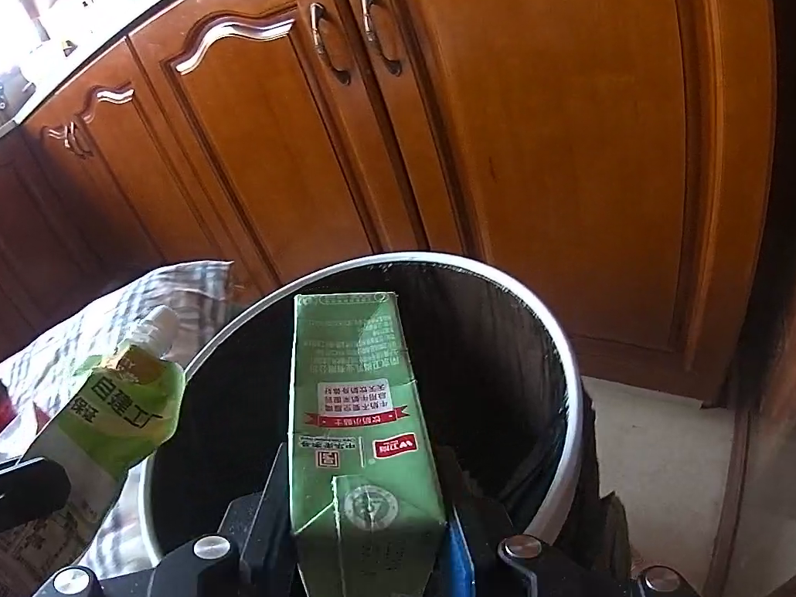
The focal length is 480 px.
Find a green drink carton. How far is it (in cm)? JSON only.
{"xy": [366, 496], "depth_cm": 9.3}
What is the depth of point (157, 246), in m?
1.168
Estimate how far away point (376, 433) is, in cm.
10.8
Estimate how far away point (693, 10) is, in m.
0.267
